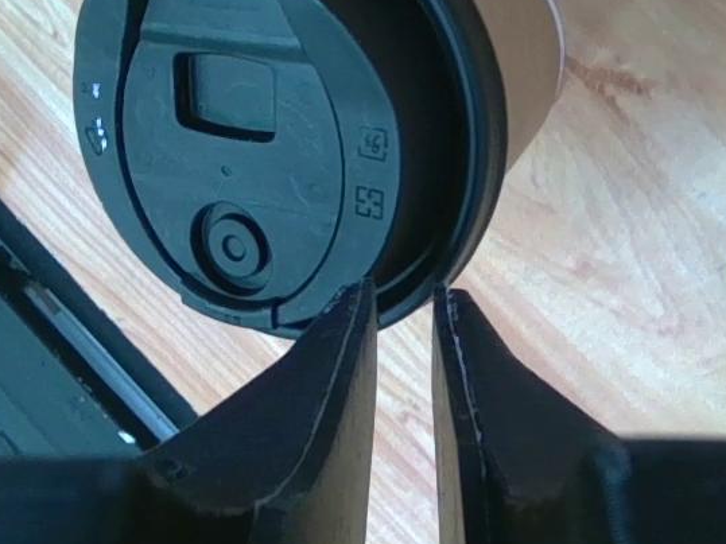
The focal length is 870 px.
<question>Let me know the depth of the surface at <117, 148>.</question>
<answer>Around 16.4 centimetres.</answer>
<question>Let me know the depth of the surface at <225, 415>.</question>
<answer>Around 9.2 centimetres.</answer>
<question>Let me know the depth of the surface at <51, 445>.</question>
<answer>Around 39.2 centimetres.</answer>
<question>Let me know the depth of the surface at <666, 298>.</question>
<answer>Around 23.2 centimetres.</answer>
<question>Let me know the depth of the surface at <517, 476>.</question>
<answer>Around 7.1 centimetres.</answer>
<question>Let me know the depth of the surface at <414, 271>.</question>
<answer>Around 15.2 centimetres.</answer>
